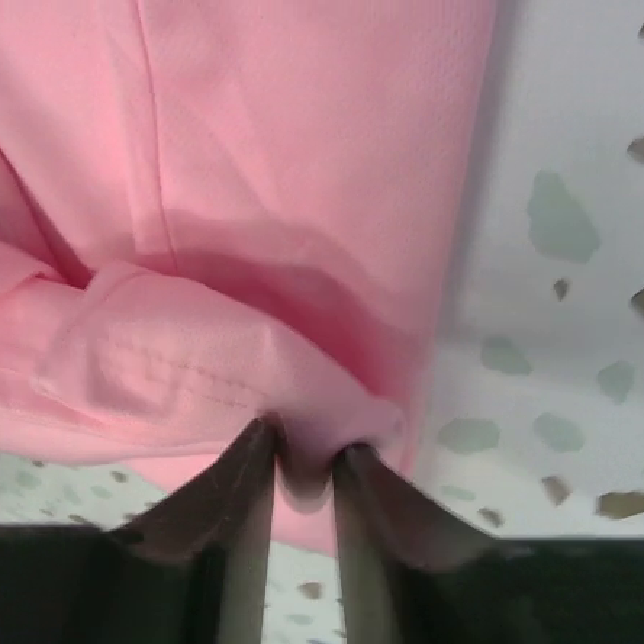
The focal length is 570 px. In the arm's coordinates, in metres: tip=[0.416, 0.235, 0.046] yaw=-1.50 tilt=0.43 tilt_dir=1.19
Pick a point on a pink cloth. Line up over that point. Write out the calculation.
Pink cloth: at (138, 225)
Where the gripper would land: (342, 352)
Gap right in the image ≈ -0.061 m
Gap up in the image ≈ 0.034 m
Image right, in the arm's axes = (cos(yaw), sin(yaw)) = (cos(-1.50), sin(-1.50)) = (0.071, -0.997)
Image up, in the arm's axes = (-sin(yaw), cos(yaw)) = (0.997, 0.071)
Move = gap right × image right + gap up × image up = -0.061 × (0.071, -0.997) + 0.034 × (0.997, 0.071) = (0.030, 0.063) m
New position = tip + move = (0.416, 0.235) + (0.030, 0.063) = (0.446, 0.298) m
Distance to move = √(0.030² + 0.063²) = 0.070 m
Lined up before moving (within 0.02 m)? 0.070 ≥ 0.02, so no
